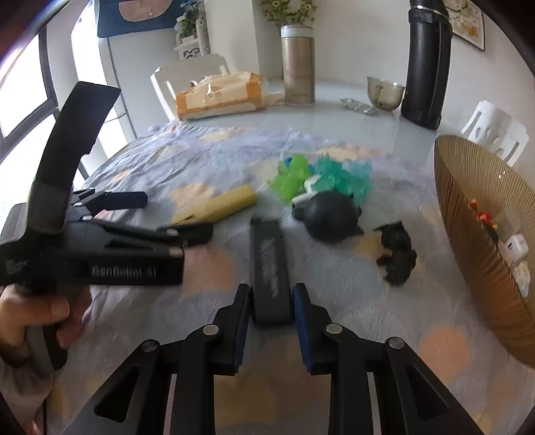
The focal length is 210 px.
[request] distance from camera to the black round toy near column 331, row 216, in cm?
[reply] Approx. 13.2 cm.
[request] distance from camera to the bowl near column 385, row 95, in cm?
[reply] Approx. 35.9 cm.
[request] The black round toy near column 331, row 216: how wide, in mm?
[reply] Approx. 37 mm.
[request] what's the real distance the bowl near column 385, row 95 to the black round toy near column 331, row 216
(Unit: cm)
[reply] Approx. 47.1 cm.
